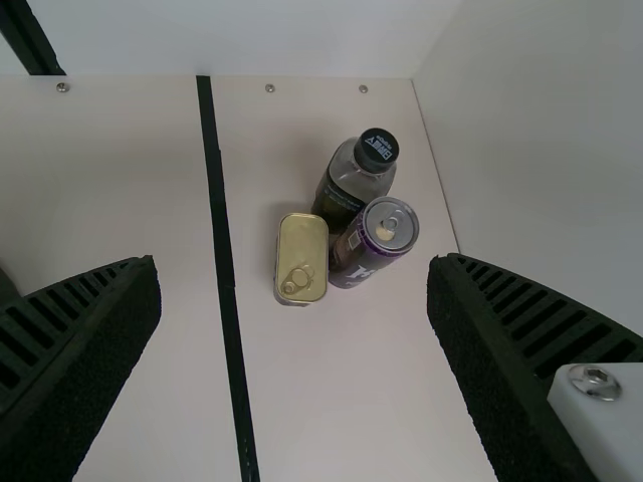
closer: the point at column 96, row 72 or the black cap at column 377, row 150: The black cap at column 377, row 150.
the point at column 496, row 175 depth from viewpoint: 0.464m.
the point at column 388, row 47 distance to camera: 0.548m.
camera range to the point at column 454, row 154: 0.535m.
